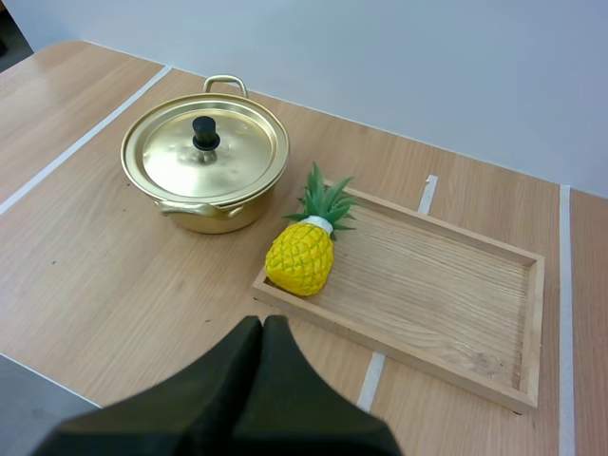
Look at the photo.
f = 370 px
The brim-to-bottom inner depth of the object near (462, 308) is 0.016 m.
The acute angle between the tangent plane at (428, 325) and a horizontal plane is 0°.
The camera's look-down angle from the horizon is 54°.
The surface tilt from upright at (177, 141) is 83°.
